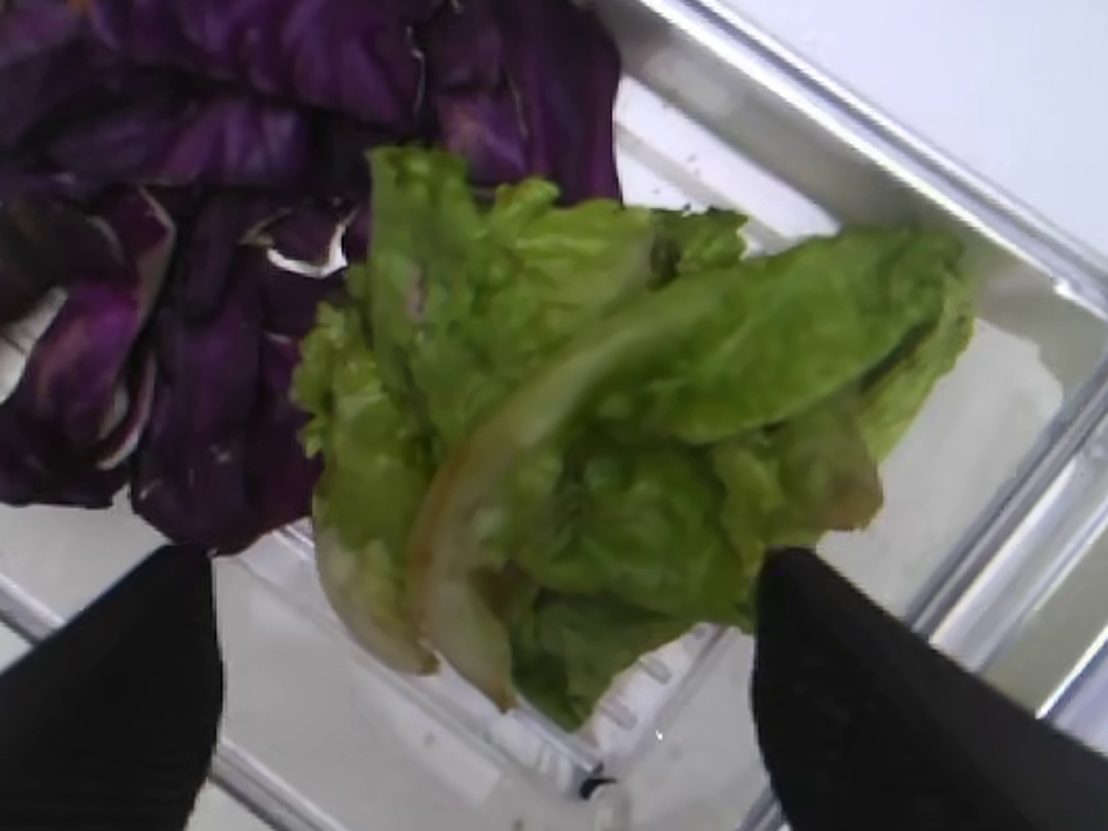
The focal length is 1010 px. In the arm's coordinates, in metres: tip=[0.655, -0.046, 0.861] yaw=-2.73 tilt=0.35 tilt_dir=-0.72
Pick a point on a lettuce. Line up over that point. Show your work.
Lettuce: at (617, 430)
Where the gripper would land: (530, 528)
Gap right in the picture ≈ 0.014 m
Gap up in the picture ≈ 0.016 m
Picture right, in the arm's axes = (cos(yaw), sin(yaw)) = (cos(-2.73), sin(-2.73)) = (-0.916, -0.400)
Picture up, in the arm's axes = (-sin(yaw), cos(yaw)) = (0.400, -0.916)
Move = gap right × picture right + gap up × picture up = 0.014 × (-0.916, -0.400) + 0.016 × (0.400, -0.916) = (-0.006, -0.020) m
Target = tip + move = (0.655, -0.046) + (-0.006, -0.020) = (0.649, -0.066) m
Distance to move = √((-0.006)² + (-0.020)²) = 0.021 m
Already lined up (within 0.02 m)? 0.021 ≥ 0.02, so no
